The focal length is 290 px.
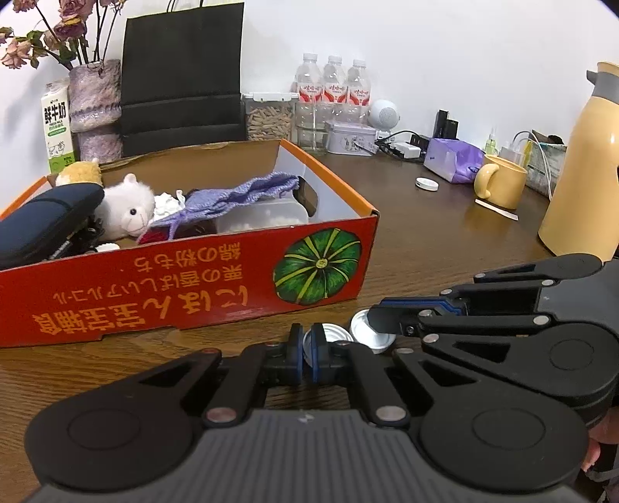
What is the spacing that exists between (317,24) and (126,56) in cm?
43.8

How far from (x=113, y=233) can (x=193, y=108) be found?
1.201 ft

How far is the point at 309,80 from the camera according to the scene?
574 millimetres

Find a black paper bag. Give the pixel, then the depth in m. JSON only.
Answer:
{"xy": [181, 73], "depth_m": 0.442}

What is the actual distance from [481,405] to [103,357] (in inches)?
8.00

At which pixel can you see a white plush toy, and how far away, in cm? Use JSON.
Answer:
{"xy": [128, 206], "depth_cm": 24.8}

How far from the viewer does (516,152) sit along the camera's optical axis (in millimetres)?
599

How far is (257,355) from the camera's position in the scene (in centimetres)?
9.5

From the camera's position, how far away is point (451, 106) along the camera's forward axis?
0.713m

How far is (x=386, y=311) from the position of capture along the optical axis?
0.555ft

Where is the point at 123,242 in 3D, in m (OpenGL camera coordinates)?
(-0.190, 0.017, -0.255)

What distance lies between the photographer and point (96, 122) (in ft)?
1.399

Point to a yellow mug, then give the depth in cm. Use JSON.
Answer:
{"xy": [501, 185], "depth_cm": 42.1}

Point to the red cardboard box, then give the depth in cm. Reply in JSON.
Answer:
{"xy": [185, 293], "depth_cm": 15.9}

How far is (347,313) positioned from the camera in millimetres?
206

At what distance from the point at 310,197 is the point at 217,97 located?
0.383m

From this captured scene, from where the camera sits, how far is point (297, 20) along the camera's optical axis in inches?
19.98

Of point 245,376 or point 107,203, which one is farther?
point 107,203

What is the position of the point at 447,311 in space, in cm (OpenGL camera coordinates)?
(7.6, -2.9, -14.3)

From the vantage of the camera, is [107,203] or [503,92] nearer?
[107,203]

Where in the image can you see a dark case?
(42, 226)

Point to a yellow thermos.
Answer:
[583,166]

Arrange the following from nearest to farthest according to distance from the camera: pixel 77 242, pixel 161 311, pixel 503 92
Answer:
1. pixel 161 311
2. pixel 77 242
3. pixel 503 92
